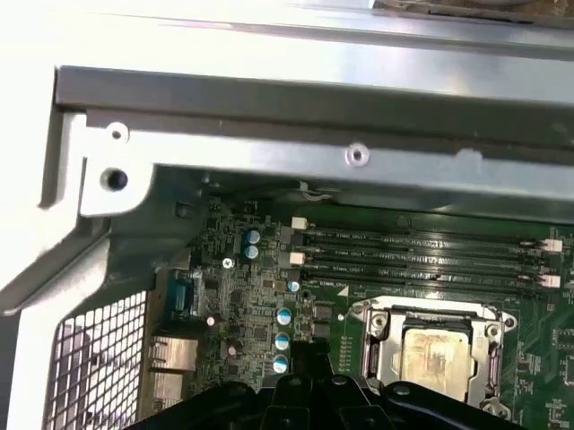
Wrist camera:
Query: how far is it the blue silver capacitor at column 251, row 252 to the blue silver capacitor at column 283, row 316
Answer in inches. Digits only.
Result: 1.7
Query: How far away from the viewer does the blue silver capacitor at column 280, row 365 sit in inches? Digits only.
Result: 8.4
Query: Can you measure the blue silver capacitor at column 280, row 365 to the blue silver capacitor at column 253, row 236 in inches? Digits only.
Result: 3.1
